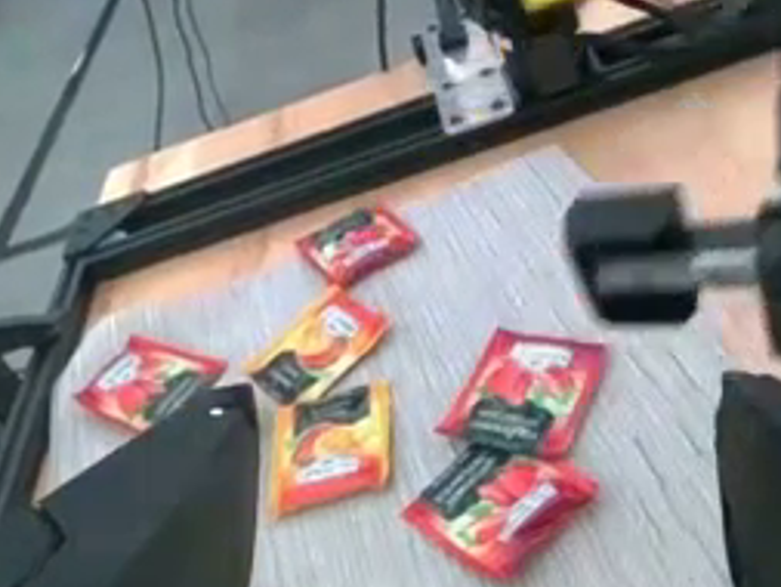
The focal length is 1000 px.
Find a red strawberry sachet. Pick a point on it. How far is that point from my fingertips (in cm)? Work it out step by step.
Where the fingertips would meet: at (477, 404), depth ≈ 11.0 cm
Red strawberry sachet: at (517, 409), depth ≈ 47.7 cm
Ahead = object depth - fingertip depth = 47.7 - 11.0 = 36.7 cm
Right of the fingertips ≈ 5.3 cm
Down from the fingertips ≈ 6.7 cm
Total distance = √(ahead² + right² + down²) = √(36.7² + 5.3² + 6.7²) = 37.7 cm
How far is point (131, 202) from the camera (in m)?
0.772
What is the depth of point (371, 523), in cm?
46.5
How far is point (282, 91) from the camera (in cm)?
295.0
